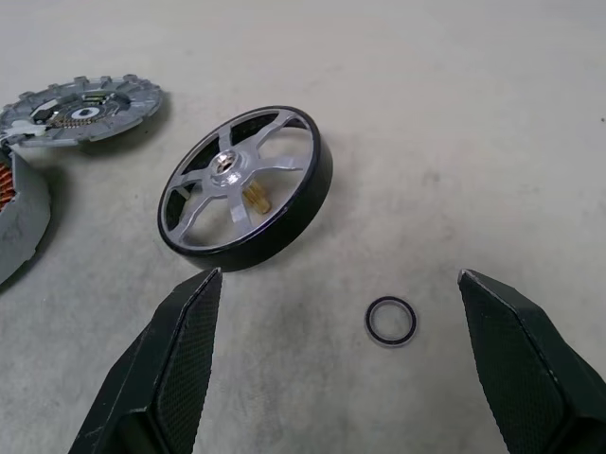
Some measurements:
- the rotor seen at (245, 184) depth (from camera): 0.149 metres
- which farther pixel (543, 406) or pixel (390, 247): pixel (390, 247)
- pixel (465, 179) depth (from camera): 0.160 metres
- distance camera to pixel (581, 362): 0.066 metres
